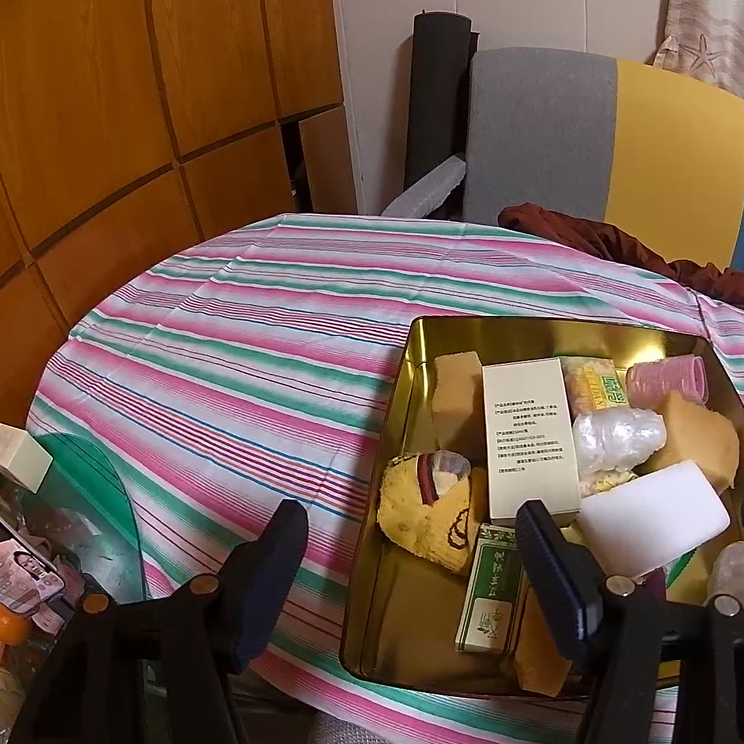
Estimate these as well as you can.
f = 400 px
Prompt: With x increasing to the right across the image, is the x-coordinate of the yellow plush greater than that of the pink hair roller?
Response: no

Prompt: If the green box at column 494, row 587 were shoved to the right across the picture, would it head toward the edge or the middle?
Response: the edge

